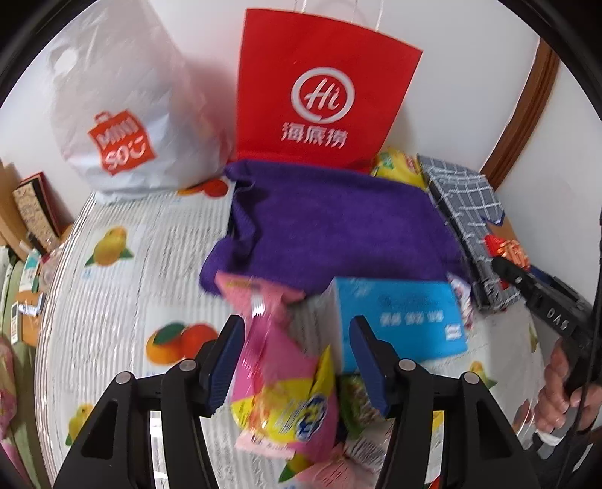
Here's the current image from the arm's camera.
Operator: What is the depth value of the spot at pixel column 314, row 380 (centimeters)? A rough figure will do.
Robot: 14 centimeters
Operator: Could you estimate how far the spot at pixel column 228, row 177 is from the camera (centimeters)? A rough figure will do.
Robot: 31 centimeters
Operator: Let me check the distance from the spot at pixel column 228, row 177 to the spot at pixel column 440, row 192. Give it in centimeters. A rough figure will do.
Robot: 36 centimeters
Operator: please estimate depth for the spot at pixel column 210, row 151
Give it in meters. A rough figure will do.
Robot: 0.30 meters
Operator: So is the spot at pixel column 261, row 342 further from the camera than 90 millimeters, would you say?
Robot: yep
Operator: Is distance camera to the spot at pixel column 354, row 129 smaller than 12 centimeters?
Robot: nope
